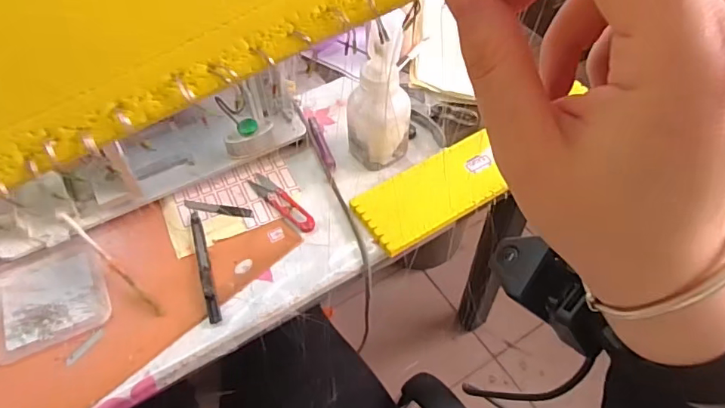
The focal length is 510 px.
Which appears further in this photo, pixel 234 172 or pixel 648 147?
pixel 234 172

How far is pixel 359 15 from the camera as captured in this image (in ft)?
0.49

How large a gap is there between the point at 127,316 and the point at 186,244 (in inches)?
3.55

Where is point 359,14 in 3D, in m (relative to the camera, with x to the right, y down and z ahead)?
(-0.001, -0.056, 0.150)

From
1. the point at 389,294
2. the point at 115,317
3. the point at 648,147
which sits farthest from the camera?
the point at 389,294

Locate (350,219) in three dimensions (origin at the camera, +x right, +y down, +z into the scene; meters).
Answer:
(-0.013, 0.017, 0.549)

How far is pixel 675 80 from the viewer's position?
0.12 meters

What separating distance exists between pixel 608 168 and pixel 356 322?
3.504 feet

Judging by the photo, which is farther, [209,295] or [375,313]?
[375,313]

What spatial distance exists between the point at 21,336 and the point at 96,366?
0.08 metres

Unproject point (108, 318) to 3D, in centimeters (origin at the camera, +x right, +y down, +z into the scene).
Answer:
(-24.4, 11.0, 48.8)

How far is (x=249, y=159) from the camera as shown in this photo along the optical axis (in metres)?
0.59

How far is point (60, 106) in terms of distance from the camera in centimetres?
13.4

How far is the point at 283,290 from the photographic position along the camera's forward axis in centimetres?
50.2

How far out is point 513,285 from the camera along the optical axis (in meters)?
0.23

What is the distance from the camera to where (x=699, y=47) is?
0.12m

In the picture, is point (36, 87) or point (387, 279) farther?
point (387, 279)

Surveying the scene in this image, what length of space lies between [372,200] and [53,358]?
33.8 cm

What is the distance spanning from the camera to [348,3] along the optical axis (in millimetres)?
149

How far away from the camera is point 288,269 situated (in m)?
0.52

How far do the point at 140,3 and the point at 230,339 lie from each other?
39.5cm

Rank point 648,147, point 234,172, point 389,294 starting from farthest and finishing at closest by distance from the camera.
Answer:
point 389,294, point 234,172, point 648,147

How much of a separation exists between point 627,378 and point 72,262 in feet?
1.73
